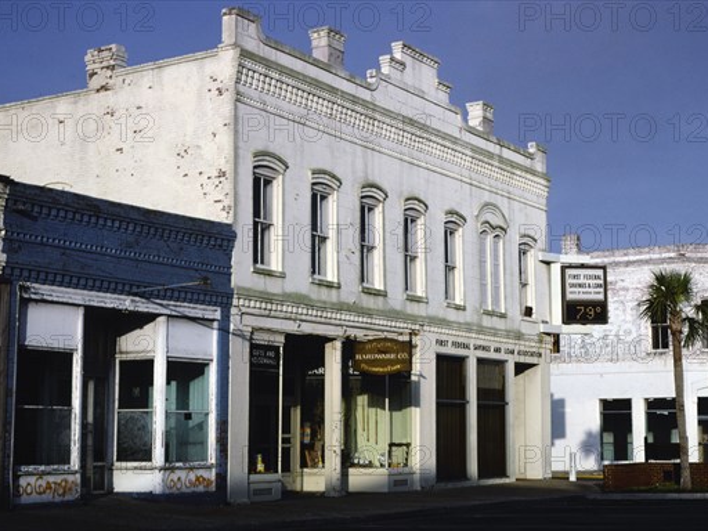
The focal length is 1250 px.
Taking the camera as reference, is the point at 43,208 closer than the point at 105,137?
Yes

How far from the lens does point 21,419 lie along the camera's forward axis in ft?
72.2

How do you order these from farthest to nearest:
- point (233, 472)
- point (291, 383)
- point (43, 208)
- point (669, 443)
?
1. point (669, 443)
2. point (291, 383)
3. point (233, 472)
4. point (43, 208)

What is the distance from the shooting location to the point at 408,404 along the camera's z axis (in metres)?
32.8

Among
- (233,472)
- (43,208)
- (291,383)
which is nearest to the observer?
(43,208)

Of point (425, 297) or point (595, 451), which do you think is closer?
point (425, 297)

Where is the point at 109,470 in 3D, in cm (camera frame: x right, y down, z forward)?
(-484, 407, 2486)

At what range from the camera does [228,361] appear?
26.4 meters

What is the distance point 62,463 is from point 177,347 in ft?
12.2

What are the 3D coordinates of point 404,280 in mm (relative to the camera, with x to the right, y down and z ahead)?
(1343, 386, 33231)

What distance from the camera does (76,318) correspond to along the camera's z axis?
23.0m

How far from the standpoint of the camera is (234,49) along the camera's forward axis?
88.2ft

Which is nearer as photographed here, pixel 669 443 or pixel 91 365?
pixel 91 365

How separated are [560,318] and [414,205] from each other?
919 cm

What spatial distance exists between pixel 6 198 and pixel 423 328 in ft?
48.3

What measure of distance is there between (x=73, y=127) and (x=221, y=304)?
248 inches

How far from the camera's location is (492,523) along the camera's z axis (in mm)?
22628

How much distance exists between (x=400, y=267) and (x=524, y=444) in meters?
9.20

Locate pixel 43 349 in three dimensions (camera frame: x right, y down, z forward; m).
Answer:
(-5.50, 1.48, 22.26)

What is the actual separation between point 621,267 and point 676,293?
799 inches

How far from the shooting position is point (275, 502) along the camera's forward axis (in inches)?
1062

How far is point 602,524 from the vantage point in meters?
21.6

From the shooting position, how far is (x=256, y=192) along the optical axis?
27.8 metres
